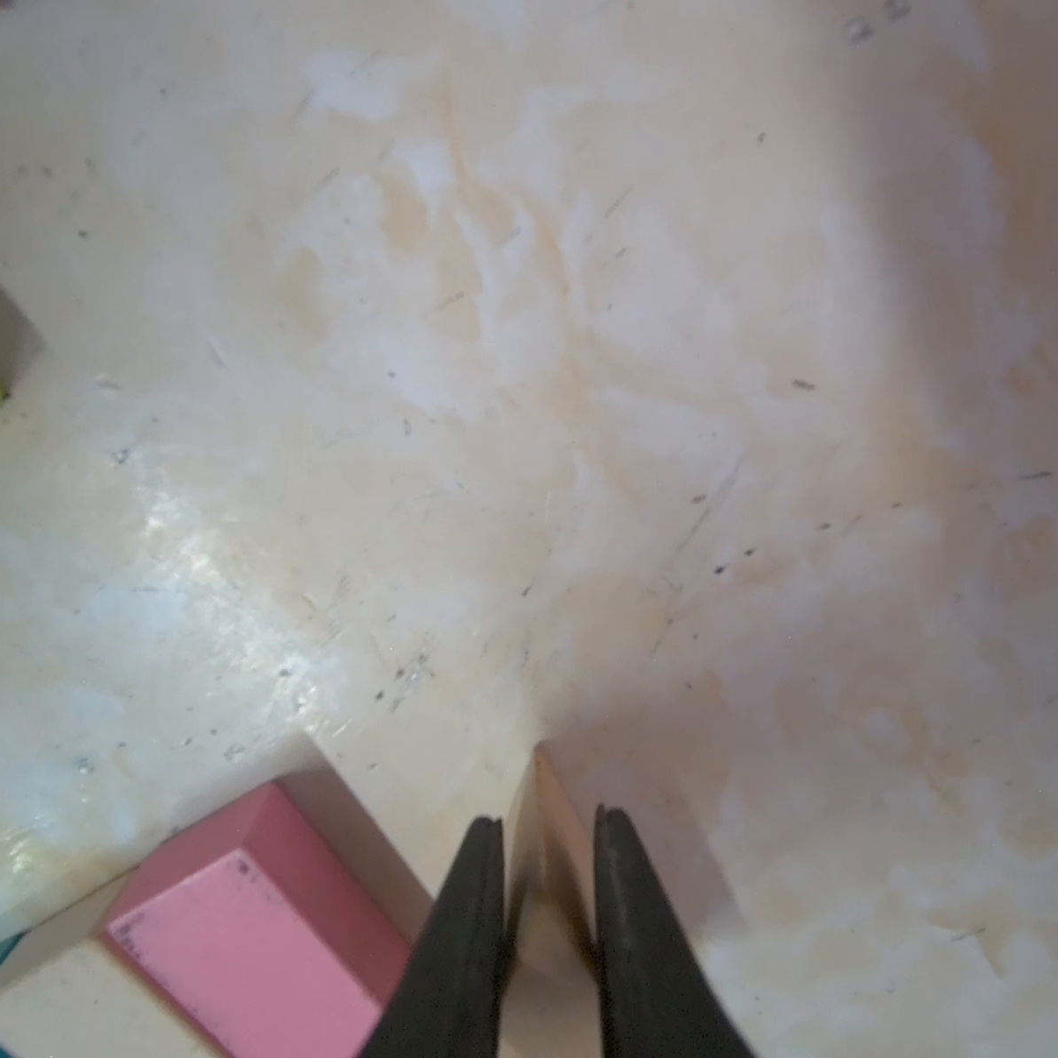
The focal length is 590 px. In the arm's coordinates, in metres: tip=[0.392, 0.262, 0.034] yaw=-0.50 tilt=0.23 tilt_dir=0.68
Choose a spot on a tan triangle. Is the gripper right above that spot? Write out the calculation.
Tan triangle: at (544, 788)
Spot straight below the gripper: (540, 767)
Error right in the image ≈ 0.001 m
Error up in the image ≈ -0.003 m
Image right, in the arm's axes = (cos(yaw), sin(yaw)) = (cos(-0.50), sin(-0.50)) = (0.878, -0.479)
Image up, in the arm's axes = (-sin(yaw), cos(yaw)) = (0.479, 0.878)
Move = error right · image right + error up · image up = 0.001 · (0.878, -0.479) + (-0.003) · (0.479, 0.878) = (-0.001, -0.003) m
Target = tip + move = (0.392, 0.262) + (-0.001, -0.003) = (0.391, 0.259) m
Distance to move = √((-0.001)² + (-0.003)²) = 0.003 m
Lined up (within 0.02 m)? 0.003 < 0.02, so yes
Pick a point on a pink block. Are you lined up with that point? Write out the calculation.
Pink block: at (260, 934)
Spot straight below the gripper: (540, 767)
Error right in the image ≈ -0.049 m
Error up in the image ≈ -0.019 m
Image right, in the arm's axes = (cos(yaw), sin(yaw)) = (cos(-0.50), sin(-0.50)) = (0.878, -0.479)
Image up, in the arm's axes = (-sin(yaw), cos(yaw)) = (0.479, 0.878)
Move = error right · image right + error up · image up = -0.049 · (0.878, -0.479) + (-0.019) · (0.479, 0.878) = (-0.052, 0.007) m
Target = tip + move = (0.392, 0.262) + (-0.052, 0.007) = (0.340, 0.269) m
Distance to move = √((-0.052)² + 0.007²) = 0.052 m
Lined up (within 0.02 m)? 0.052 ≥ 0.02, so no
